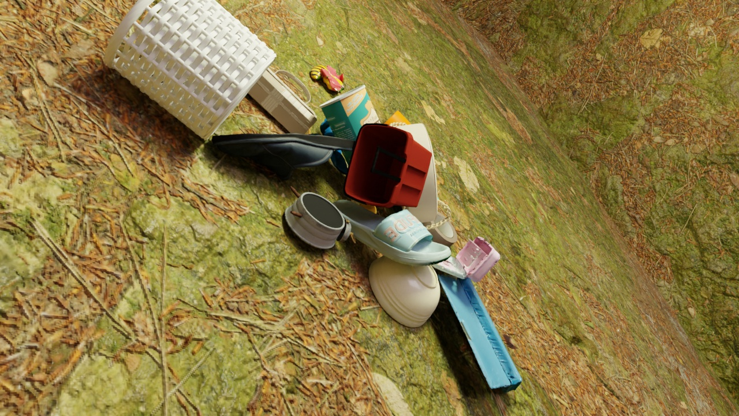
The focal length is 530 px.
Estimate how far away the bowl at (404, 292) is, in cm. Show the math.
Edge pixels: (370, 287), (440, 287)
Real span ~ 13.0 cm
Span in the image = 440 - 370 = 70 px
Depth = focal length * real span / span in the image = 530 * 13.0 / 70 = 98.4 cm
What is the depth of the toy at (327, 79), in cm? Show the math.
Edge pixels: (312, 68), (343, 88)
Real span ~ 9.6 cm
Span in the image = sqrt((343 - 312)**2 + (88 - 68)**2) = 37 px
Depth = focal length * real span / span in the image = 530 * 9.6 / 37 = 137.5 cm
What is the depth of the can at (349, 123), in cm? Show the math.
Edge pixels: (322, 104), (349, 162)
Real span ~ 12.9 cm
Span in the image = sqrt((349 - 322)**2 + (162 - 104)**2) = 64 px
Depth = focal length * real span / span in the image = 530 * 12.9 / 64 = 106.8 cm
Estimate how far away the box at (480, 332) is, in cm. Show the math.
Edge pixels: (452, 276), (510, 391)
Real span ~ 24.7 cm
Span in the image = sqrt((510 - 452)**2 + (391 - 276)**2) = 129 px
Depth = focal length * real span / span in the image = 530 * 24.7 / 129 = 101.5 cm
